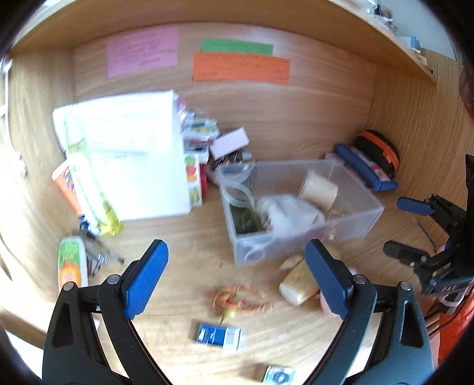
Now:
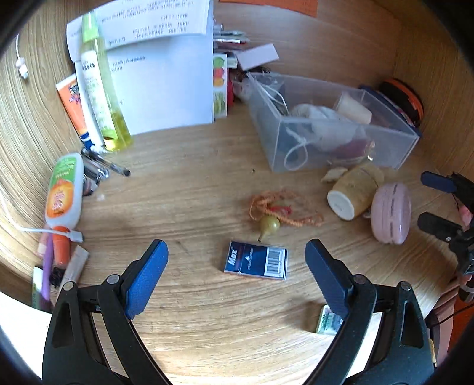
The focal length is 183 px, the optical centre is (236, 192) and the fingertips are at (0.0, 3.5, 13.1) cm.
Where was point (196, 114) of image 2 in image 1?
[174, 206]
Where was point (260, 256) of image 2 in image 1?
[220, 334]
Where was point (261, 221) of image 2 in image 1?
[222, 311]
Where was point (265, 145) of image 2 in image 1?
[231, 242]
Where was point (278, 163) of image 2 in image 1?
[239, 261]
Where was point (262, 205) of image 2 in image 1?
[222, 301]
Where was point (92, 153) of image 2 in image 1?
[89, 233]
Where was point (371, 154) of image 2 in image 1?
[333, 233]
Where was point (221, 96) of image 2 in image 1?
[195, 190]
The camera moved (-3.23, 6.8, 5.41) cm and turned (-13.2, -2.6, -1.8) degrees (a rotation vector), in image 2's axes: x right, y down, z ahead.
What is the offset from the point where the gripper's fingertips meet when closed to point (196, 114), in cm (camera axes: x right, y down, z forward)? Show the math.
Same point in image 1: (174, 206)
Lens distortion: too large to triangulate
Depth by eye ≈ 25.5 cm
Right of the camera ≈ -6.1 cm
Down from the camera ≈ -11.9 cm
Offset = (right, down, depth) - fingertips = (-6.1, -11.9, 25.5) - (0.0, 3.5, 13.1) = (-6.1, -15.4, 12.4) cm
Between the fingers? no
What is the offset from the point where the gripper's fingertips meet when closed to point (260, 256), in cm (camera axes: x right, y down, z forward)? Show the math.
Same point in image 1: (220, 334)
Lens distortion: too large to triangulate
Depth by eye ≈ 13.5 cm
Right of the camera ≈ 1.8 cm
Down from the camera ≈ 5.0 cm
Offset = (right, down, depth) - fingertips = (1.8, 5.0, 13.5) - (0.0, 3.5, 13.1) = (1.8, 1.5, 0.4) cm
Between the fingers? maybe
